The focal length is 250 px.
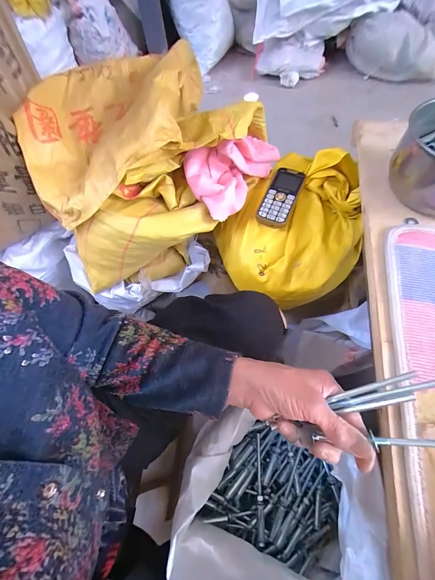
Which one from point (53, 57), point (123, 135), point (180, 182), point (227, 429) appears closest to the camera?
point (227, 429)

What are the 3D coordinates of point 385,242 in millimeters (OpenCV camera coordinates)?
(240, -68, 360)

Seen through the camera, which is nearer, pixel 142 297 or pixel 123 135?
pixel 123 135

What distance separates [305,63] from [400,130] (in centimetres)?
137.6

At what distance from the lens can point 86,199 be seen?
1.368 feet

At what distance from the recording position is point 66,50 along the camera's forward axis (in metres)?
1.17

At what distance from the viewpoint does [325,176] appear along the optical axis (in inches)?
18.92

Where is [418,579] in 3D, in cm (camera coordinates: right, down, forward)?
(16.4, 23.6, 20.7)

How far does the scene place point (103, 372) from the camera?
1.013 ft

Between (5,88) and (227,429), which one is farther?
(5,88)

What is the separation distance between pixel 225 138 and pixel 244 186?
89 mm

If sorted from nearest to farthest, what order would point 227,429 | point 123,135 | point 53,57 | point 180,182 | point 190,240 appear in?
point 227,429, point 123,135, point 180,182, point 190,240, point 53,57

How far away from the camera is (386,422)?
10.49 inches

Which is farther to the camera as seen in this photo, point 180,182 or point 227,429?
point 180,182

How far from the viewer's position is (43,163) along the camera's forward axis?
1.420 ft

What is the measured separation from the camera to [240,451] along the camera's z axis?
43.8 cm

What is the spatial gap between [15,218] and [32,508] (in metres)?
0.53

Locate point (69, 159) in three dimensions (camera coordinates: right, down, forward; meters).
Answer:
(-0.262, -0.232, 0.449)

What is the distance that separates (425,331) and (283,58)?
1.83 m

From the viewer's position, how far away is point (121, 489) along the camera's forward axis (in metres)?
0.33

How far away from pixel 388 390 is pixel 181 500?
11.85 inches

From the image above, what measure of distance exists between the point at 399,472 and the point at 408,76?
2.64m

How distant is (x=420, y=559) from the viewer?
0.21 metres
